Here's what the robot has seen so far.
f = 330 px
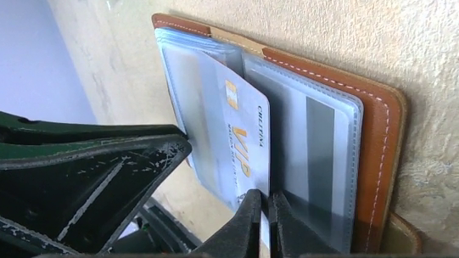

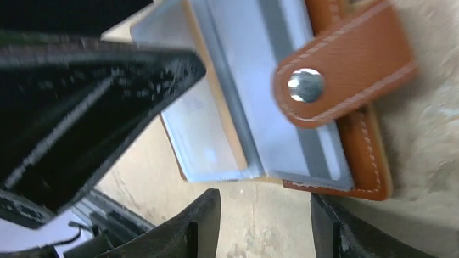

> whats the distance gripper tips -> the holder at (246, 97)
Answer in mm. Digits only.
44
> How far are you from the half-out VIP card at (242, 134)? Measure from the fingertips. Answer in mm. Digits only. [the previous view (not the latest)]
30
